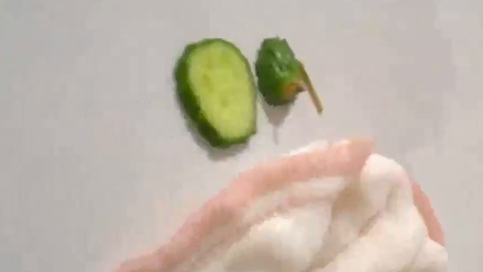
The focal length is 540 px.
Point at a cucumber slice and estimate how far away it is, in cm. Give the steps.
Position in the image: (216, 89)
Edges: (206, 39), (228, 147)
Span in pixels = sqrt((228 - 206)**2 + (147 - 39)**2) = 110 px
Actual span ~ 3.0 cm
Distance = focal length * actual span / span in pixels = 540 * 3.0 / 110 = 14.7 cm
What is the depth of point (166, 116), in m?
0.140
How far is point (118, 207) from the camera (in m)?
0.126
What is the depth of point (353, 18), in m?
0.215
